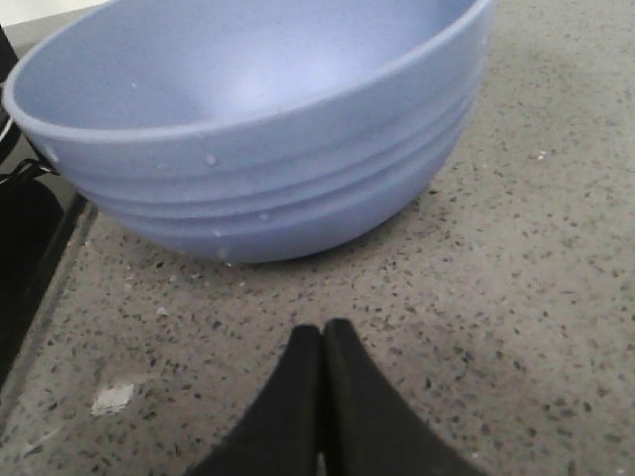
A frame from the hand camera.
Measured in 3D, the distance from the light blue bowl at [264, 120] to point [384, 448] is 6.9 cm.
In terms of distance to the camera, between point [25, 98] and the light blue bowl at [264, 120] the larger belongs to point [25, 98].
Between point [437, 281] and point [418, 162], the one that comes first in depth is point [418, 162].
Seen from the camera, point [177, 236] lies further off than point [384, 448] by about 7.6 cm.
